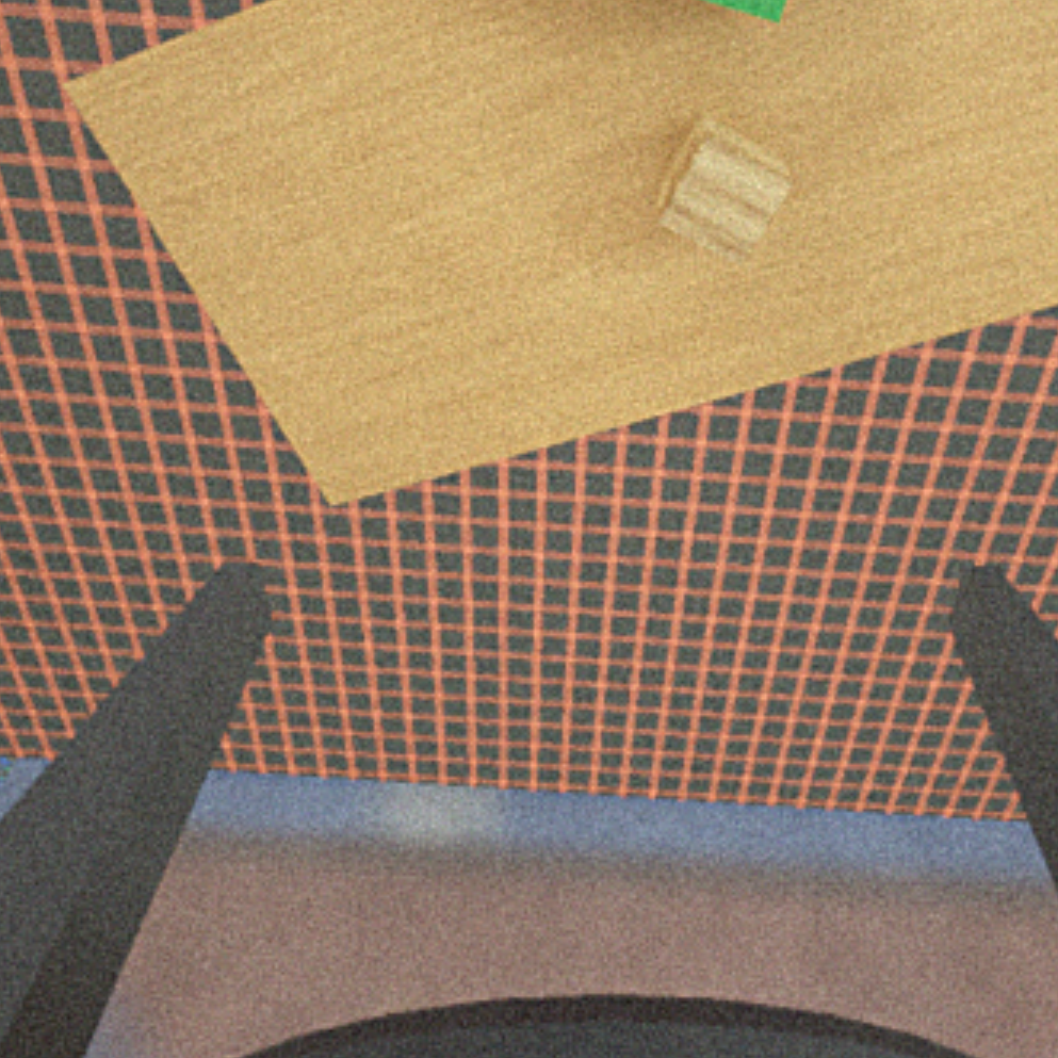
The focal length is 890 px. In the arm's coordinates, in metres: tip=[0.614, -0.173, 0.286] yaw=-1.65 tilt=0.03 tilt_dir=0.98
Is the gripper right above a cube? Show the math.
Cube: pixel (723, 190)
Going straight down, the gripper lands at: (635, 122)
Error right in the image ≈ 0.037 m
Error up in the image ≈ -0.016 m
Image right, in the arm's axes = (cos(yaw), sin(yaw)) = (cos(-1.65), sin(-1.65)) = (-0.079, -0.997)
Image up, in the arm's axes = (-sin(yaw), cos(yaw)) = (0.997, -0.079)
Move = error right × image right + error up × image up = 0.037 × (-0.079, -0.997) + (-0.016) × (0.997, -0.079) = (-0.019, -0.036) m
Goal = tip + move = (0.614, -0.173) + (-0.019, -0.036) = (0.595, -0.209) m
Length of the move = √((-0.019)² + (-0.036)²) = 0.041 m
Lined up (within 0.02 m)? 0.041 ≥ 0.02, so no
